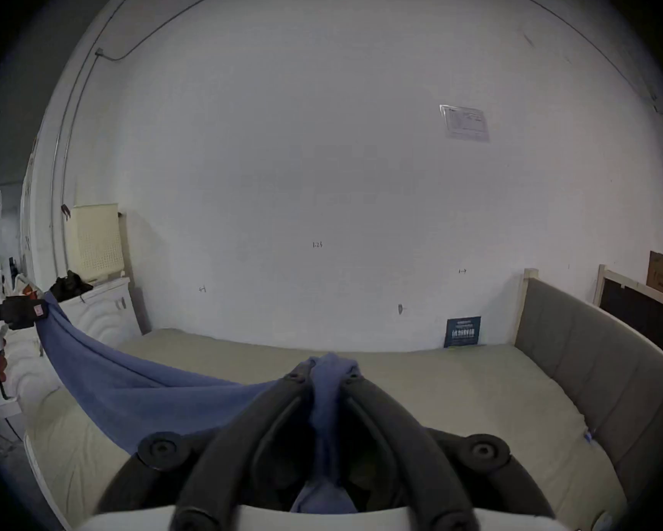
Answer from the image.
Prompt: What is the depth value of the surface at <165, 335> in metres? Round it. Just the number.
Response: 0.99

Prompt: How far does the surface at <235, 343> lie from the point of view of this shot in metres? Round it. Just the number.
Response: 1.00

Prompt: which one closer to camera, the surface at <458, 167> or the surface at <194, 264>?
Response: surface at <458, 167>

